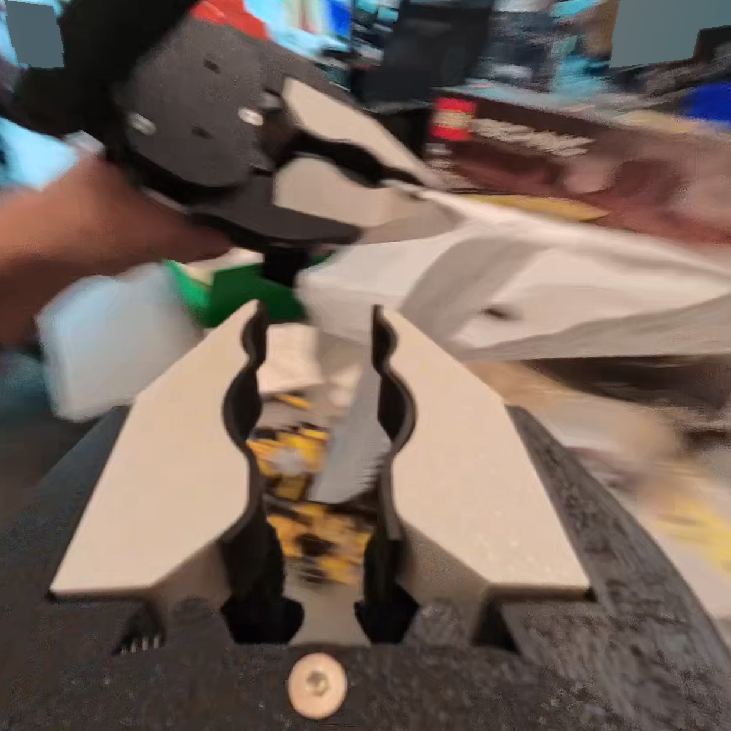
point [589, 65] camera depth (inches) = 85
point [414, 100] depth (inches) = 59
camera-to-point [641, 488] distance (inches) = 17
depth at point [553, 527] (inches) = 3
